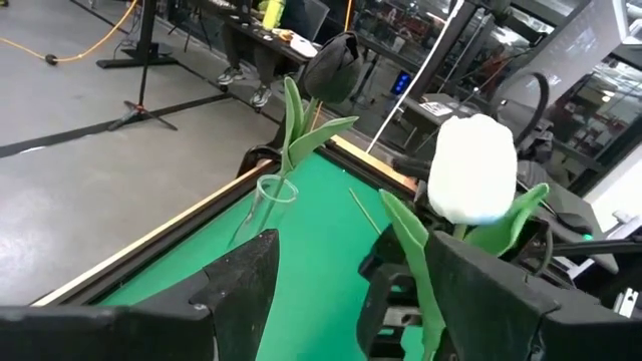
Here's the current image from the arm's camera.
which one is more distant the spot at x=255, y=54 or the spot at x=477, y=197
The spot at x=255, y=54 is the farther one.

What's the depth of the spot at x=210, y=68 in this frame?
Looks like 3.20 meters.

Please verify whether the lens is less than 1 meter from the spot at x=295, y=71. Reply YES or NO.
NO

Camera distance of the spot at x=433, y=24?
The depth is 3.19 meters.

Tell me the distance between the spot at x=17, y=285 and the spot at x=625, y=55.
Roughly 4.12 meters in a straight line.

